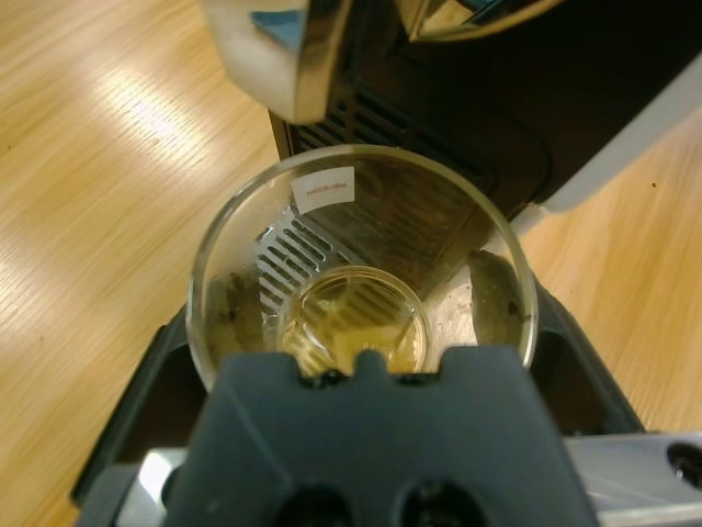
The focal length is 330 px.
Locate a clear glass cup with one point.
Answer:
[330,188]

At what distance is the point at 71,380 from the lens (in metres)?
0.15

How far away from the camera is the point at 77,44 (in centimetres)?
22.2

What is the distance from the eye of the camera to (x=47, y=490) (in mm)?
139

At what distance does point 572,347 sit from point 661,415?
165 millimetres

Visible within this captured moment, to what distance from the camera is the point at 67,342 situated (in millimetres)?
160

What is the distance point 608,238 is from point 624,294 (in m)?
0.04

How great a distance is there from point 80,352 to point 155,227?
7.4 cm

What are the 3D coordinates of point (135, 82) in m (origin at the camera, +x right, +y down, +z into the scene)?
(-0.150, -0.135, 0.215)

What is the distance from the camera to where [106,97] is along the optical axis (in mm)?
209

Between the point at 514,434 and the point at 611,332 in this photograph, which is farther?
the point at 611,332

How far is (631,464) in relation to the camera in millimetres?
45

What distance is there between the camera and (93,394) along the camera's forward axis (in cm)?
15.4

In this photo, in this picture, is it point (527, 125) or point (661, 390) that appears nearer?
point (527, 125)

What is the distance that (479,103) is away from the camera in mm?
65

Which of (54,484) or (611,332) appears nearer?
(54,484)

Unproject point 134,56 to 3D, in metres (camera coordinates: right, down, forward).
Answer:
(-0.156, -0.159, 0.223)
